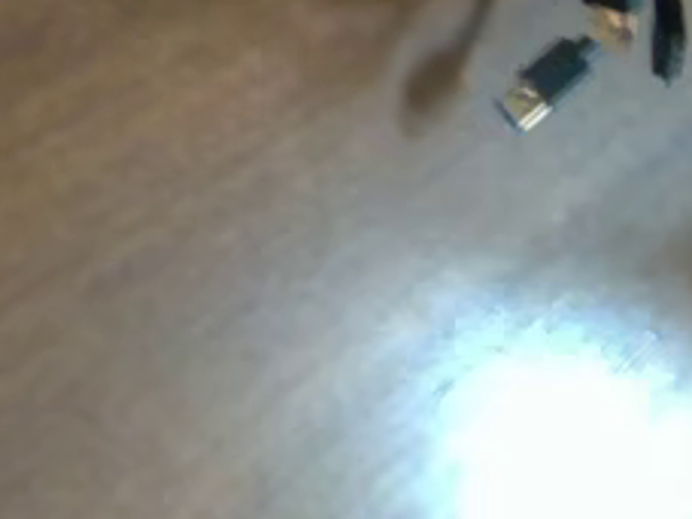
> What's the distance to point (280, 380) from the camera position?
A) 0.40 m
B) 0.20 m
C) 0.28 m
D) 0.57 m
C) 0.28 m
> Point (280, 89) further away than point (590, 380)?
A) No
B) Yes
A) No
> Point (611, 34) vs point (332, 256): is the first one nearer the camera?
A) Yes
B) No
B) No
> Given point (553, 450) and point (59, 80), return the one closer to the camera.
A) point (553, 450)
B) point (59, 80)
B) point (59, 80)
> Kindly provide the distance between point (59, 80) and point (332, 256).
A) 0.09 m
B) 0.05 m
A) 0.09 m
